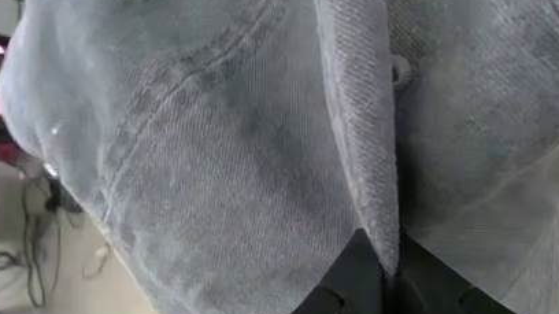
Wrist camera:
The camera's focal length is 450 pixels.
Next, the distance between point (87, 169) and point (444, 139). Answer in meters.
Straight line: 0.089m.

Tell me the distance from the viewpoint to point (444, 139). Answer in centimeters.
Estimated at 8.7cm.

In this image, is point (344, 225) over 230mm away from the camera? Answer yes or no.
No

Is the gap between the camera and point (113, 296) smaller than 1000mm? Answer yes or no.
No

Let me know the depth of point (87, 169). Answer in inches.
Close to 4.7in.

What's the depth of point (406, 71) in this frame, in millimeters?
Estimated at 86mm.

